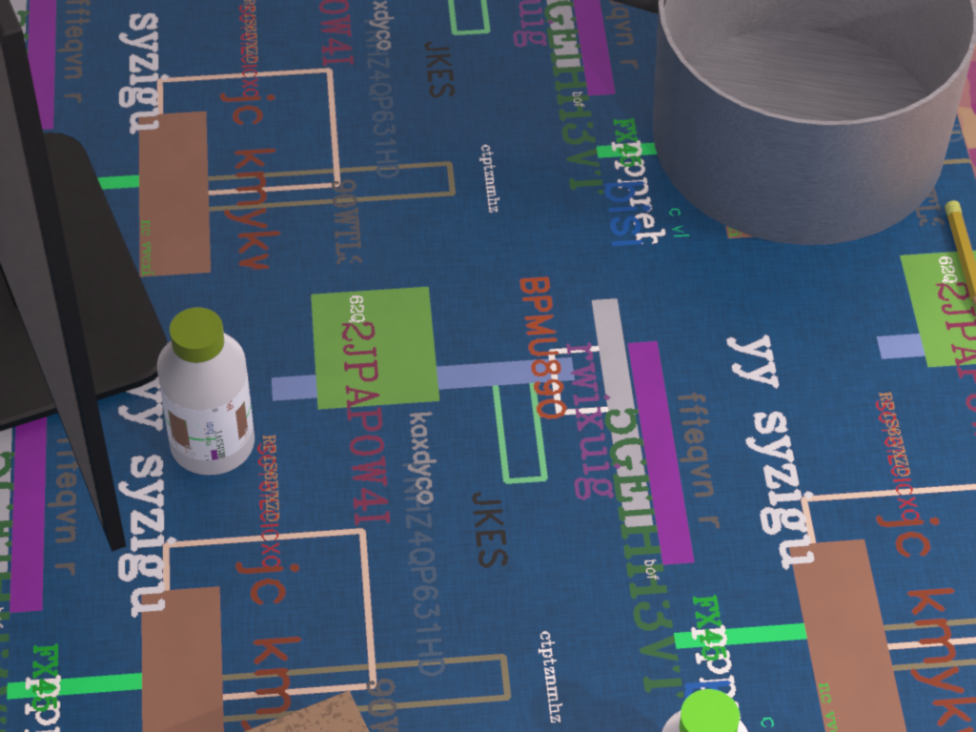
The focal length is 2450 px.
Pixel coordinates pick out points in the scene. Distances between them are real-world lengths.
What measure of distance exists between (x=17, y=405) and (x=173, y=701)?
8.85 inches

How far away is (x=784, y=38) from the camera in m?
1.678

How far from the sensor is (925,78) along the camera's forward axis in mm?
1641

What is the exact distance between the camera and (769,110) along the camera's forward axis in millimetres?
1637

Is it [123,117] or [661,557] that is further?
[123,117]

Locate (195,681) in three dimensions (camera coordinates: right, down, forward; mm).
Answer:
(-163, 176, 1373)

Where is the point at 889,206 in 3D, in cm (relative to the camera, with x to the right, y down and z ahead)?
(25.5, -10.1, 156.0)

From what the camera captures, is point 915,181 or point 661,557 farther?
point 915,181

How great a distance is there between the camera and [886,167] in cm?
152.3

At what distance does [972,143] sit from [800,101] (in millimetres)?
1238

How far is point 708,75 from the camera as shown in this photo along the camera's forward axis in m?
1.656

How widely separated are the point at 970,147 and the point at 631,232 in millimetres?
1341

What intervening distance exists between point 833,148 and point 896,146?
43 millimetres

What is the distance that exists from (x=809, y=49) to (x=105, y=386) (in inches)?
21.20

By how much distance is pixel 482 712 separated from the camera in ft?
4.468

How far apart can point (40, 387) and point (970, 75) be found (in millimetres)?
1678

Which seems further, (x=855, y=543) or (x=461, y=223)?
(x=461, y=223)

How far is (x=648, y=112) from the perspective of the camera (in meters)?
1.640

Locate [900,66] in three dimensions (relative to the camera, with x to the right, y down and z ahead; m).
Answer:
(0.279, -0.203, 1.662)

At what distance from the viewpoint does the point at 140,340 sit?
1.507m

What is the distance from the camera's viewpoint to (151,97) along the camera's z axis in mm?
1646

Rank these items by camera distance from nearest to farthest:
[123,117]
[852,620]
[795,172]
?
[852,620], [795,172], [123,117]

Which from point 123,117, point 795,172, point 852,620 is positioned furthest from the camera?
point 123,117
